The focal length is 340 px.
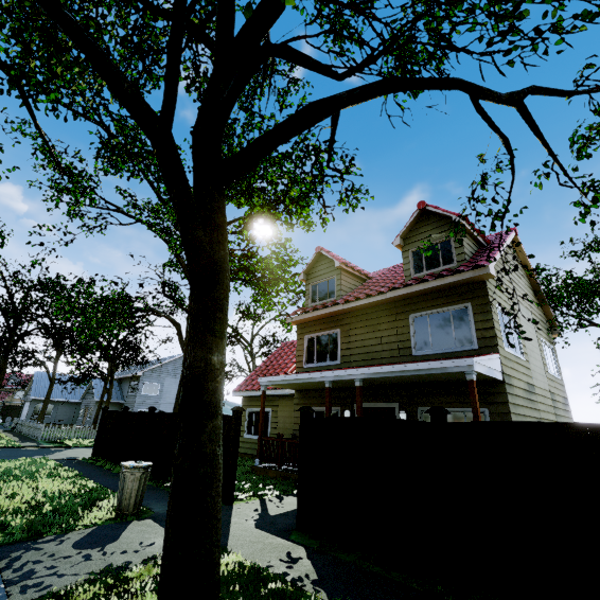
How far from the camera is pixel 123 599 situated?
3894 mm

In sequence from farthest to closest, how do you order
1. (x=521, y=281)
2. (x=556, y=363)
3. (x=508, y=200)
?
(x=556, y=363)
(x=521, y=281)
(x=508, y=200)

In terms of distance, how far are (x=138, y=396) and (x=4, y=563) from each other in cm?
3732

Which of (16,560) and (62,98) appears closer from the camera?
(16,560)

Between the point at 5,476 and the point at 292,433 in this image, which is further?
the point at 292,433

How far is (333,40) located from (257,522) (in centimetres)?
1359

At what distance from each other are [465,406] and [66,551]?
9.47 m

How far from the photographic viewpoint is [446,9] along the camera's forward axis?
8.96 m

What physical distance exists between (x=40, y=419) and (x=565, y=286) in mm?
45891

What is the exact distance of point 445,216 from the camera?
11.8 m

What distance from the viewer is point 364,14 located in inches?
171

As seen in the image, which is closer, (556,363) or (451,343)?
(451,343)

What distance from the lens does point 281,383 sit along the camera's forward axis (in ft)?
41.2

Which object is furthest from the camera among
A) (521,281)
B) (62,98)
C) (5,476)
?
(521,281)

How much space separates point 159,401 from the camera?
40160 mm

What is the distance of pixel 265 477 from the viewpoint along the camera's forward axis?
460 inches

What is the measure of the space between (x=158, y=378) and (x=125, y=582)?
130 ft

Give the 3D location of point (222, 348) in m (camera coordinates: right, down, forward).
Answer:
(-1.03, 0.62, 4.44)

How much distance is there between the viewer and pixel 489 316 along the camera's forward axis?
10.0 metres

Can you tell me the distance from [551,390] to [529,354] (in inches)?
89.7

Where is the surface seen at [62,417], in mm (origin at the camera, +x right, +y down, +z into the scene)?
(-30315, 14805, 42739)

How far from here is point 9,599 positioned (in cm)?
396

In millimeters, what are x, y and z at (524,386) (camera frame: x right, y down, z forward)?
(6680, 2556, 10526)
